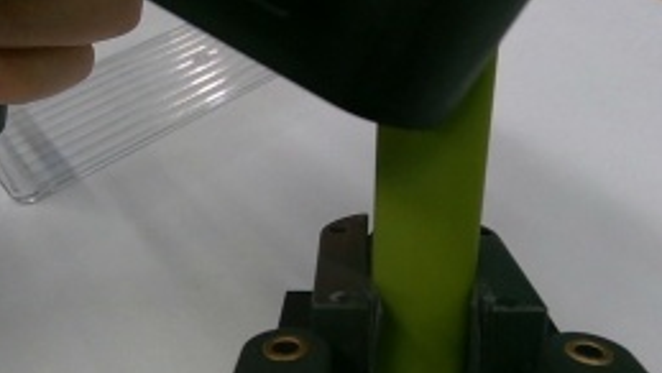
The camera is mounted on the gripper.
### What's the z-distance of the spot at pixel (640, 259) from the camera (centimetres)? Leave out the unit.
20.5

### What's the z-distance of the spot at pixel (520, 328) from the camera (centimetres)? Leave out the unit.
7.2

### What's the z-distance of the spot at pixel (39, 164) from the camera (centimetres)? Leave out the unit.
28.2

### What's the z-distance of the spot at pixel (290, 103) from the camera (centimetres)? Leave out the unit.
30.0

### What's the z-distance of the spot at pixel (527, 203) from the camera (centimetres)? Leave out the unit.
23.2

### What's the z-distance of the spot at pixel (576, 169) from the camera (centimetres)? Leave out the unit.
24.3

